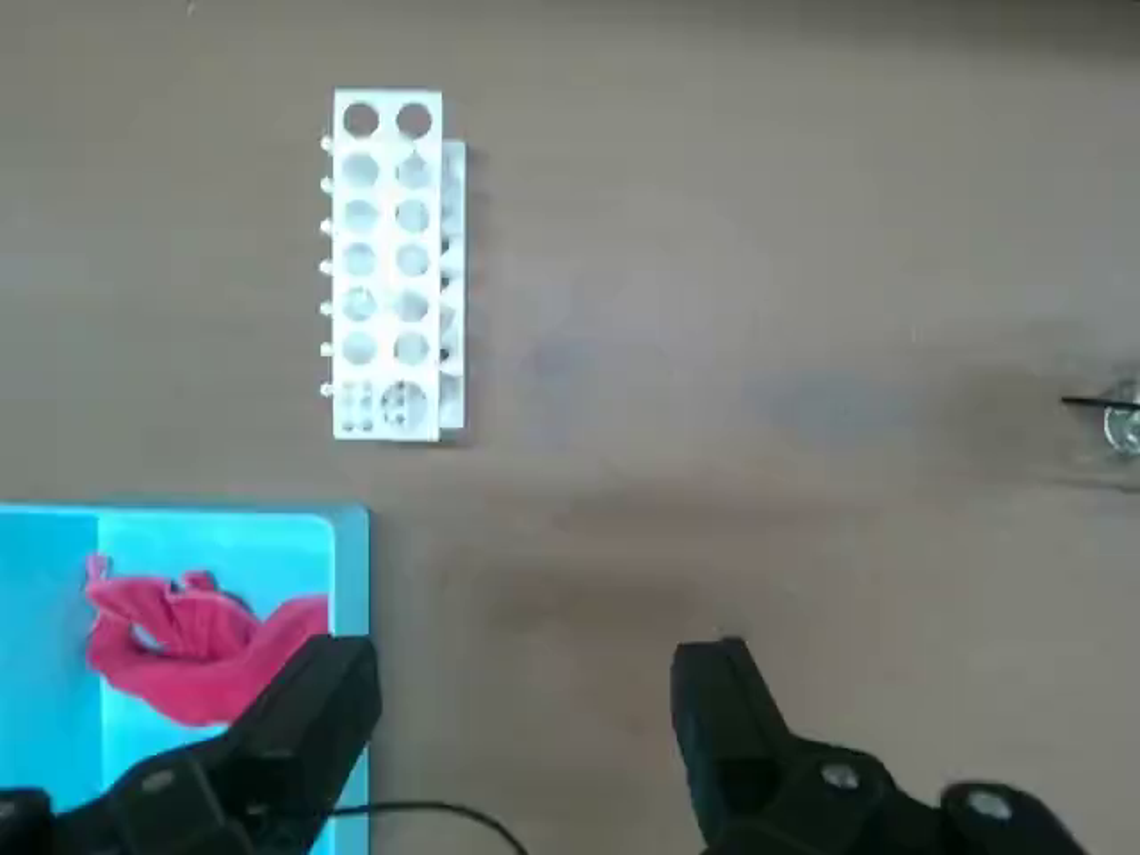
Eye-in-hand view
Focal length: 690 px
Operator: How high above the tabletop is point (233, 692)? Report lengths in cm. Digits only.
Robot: 4.6
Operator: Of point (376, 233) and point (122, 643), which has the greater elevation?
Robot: point (376, 233)
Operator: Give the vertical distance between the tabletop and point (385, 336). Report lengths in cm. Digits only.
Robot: 9.6
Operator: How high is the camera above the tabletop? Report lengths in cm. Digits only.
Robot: 54.1
